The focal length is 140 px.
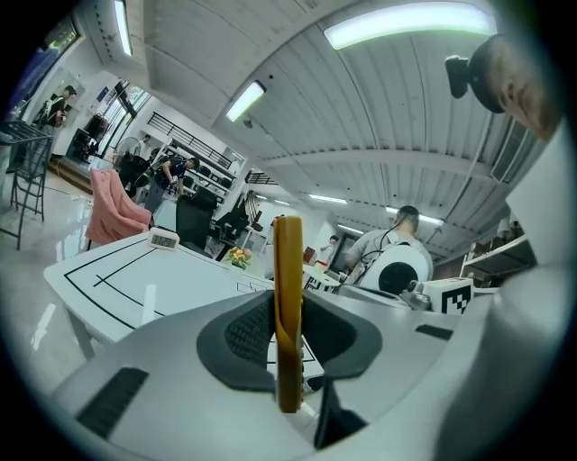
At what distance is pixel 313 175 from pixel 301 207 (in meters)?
1.720

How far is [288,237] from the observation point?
0.093 meters

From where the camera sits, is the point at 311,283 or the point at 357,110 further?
the point at 311,283

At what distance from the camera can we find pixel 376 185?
271.4 centimetres

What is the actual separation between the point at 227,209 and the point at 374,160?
3639mm

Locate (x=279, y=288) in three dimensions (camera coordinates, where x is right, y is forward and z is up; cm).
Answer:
(-0.5, 9.2, -4.4)

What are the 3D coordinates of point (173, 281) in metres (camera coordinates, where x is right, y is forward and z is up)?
(-0.383, 0.365, -0.184)

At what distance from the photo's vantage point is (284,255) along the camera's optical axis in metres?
0.093

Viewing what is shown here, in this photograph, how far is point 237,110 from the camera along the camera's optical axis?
173.9 centimetres

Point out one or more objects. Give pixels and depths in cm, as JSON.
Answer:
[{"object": "calculator", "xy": [289, 306], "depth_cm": 9.0}]

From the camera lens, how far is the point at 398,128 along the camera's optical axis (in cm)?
126.6

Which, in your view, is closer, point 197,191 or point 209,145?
point 197,191

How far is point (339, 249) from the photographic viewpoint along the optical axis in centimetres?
509.0

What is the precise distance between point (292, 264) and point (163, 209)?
114.02 inches

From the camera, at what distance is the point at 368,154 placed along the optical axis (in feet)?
6.317

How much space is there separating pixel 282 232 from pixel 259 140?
3830mm

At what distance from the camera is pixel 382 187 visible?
8.707 ft

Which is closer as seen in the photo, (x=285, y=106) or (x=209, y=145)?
(x=285, y=106)
